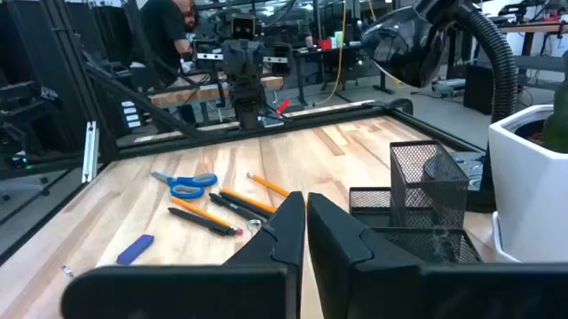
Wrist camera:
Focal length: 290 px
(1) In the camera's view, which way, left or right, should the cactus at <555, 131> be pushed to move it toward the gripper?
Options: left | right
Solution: left
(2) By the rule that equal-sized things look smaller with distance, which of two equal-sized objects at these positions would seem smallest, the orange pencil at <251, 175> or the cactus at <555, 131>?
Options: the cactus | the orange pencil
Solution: the orange pencil
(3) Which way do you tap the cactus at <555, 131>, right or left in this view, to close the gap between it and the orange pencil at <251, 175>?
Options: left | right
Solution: left
